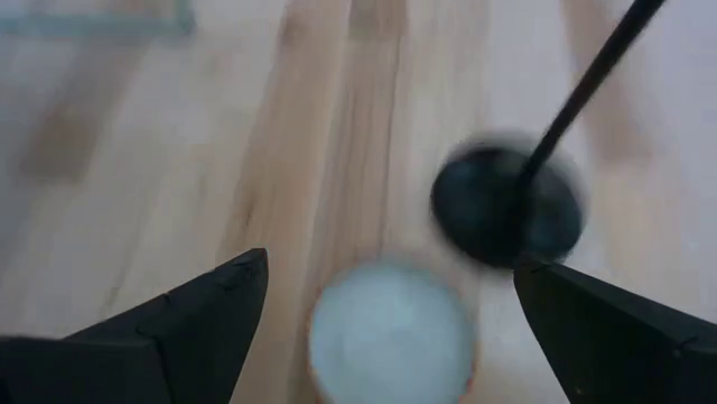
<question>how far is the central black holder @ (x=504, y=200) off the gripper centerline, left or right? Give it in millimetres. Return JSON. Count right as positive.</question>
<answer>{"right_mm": 52}</answer>
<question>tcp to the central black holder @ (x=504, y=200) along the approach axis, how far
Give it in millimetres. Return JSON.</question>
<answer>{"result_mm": 52}</answer>
